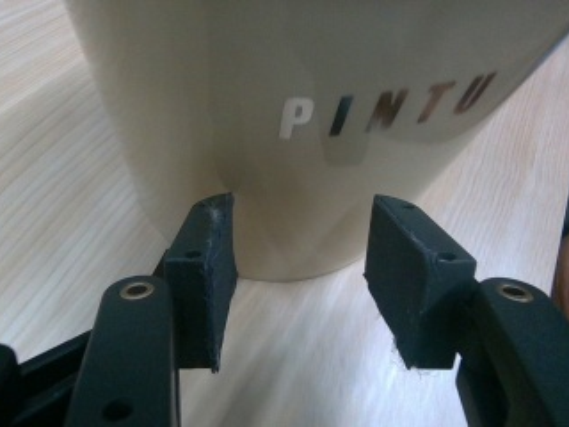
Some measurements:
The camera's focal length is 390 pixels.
Prompt: The spot at (210, 105): less than 200 mm from camera? Reply YES or NO.
Response: YES

Prompt: Which one is farther, camera-wise: the spot at (4, 301) or the spot at (198, 34)? Tell me briefly.
Response: Probably the spot at (4, 301).

Prompt: The spot at (54, 27) and the spot at (4, 223): which of them is farther from the lens? Tell me briefly.
Response: the spot at (54, 27)

